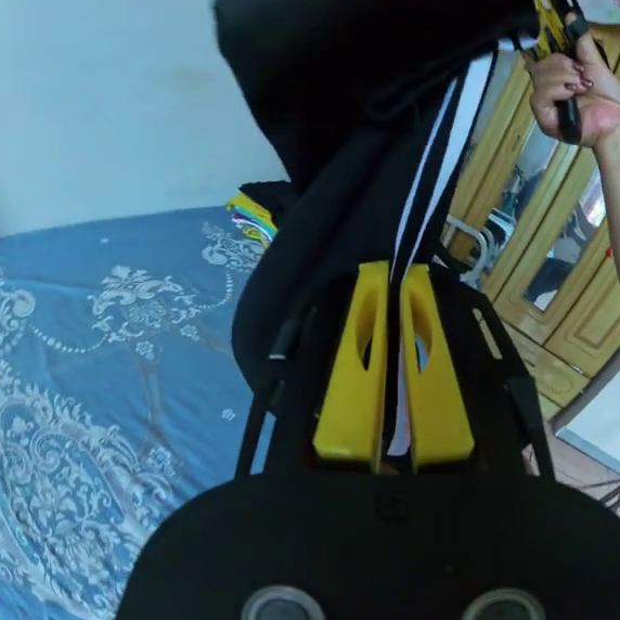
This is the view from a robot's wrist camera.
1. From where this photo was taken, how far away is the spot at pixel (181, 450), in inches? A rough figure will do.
20 in.
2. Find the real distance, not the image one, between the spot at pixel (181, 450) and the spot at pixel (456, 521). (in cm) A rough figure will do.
59 cm.
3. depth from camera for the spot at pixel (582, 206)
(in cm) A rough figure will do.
101 cm.
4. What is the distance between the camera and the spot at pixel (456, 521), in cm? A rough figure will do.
4 cm.
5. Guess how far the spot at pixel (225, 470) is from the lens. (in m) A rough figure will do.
0.51 m.
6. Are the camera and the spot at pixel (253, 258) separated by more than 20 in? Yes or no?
Yes.
